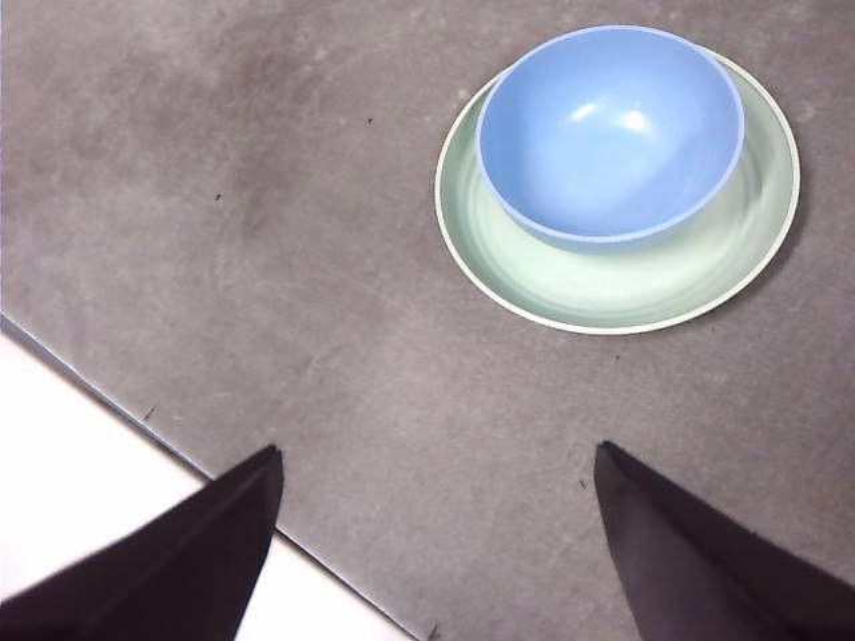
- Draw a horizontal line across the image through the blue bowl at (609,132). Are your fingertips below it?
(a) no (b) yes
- (b) yes
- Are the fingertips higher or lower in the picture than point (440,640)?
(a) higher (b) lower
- (a) higher
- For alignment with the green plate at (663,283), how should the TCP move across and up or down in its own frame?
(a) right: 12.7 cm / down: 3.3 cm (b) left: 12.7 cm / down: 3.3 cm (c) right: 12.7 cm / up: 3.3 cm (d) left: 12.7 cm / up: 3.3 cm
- (a) right: 12.7 cm / down: 3.3 cm
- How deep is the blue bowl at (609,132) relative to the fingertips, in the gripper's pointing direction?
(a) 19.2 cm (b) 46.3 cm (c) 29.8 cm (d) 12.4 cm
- (c) 29.8 cm
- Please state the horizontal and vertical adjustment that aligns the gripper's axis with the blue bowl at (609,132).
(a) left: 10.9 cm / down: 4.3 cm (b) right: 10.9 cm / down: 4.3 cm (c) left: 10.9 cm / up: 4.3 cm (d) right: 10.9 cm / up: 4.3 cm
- (d) right: 10.9 cm / up: 4.3 cm
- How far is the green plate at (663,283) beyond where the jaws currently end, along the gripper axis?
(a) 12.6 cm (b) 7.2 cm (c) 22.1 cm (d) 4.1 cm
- (c) 22.1 cm
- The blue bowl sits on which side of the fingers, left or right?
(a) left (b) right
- (b) right
